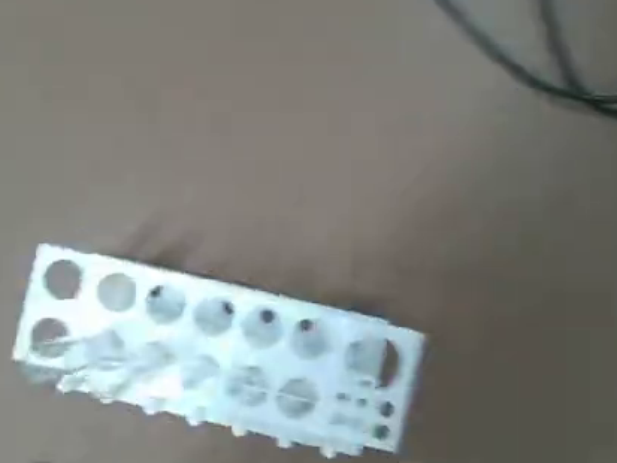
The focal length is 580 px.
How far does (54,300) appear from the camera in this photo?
31.3 cm

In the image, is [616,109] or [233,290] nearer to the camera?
[233,290]

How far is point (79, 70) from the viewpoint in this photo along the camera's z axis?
423 mm

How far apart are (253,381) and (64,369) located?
0.353 ft

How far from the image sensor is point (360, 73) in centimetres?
43.5

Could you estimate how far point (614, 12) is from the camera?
0.450 metres

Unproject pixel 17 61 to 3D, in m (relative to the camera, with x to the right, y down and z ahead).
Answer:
(-0.214, -0.125, 0.421)

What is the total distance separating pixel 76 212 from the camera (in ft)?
1.357

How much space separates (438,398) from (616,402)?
128 mm

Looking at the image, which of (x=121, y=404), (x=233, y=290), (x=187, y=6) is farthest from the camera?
(x=187, y=6)

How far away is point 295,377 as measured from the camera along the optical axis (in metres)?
0.316

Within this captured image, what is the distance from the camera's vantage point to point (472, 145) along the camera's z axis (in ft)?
1.429

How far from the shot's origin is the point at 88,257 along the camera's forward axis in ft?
1.042

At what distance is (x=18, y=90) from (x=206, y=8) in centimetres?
15.1

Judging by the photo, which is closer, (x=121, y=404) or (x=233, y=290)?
(x=233, y=290)

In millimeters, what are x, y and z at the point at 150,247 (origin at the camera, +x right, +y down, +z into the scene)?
(-115, 11, 414)

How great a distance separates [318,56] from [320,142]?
0.063 metres

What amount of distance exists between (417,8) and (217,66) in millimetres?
150

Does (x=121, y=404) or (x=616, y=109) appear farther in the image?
(x=616, y=109)

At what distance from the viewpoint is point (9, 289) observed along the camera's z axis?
40.6 cm

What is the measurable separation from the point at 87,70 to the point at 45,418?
0.846 ft

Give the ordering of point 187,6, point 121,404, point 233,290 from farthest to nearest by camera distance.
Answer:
1. point 187,6
2. point 121,404
3. point 233,290

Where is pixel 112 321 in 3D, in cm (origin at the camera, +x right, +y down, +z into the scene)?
(-11.0, 5.1, 31.4)
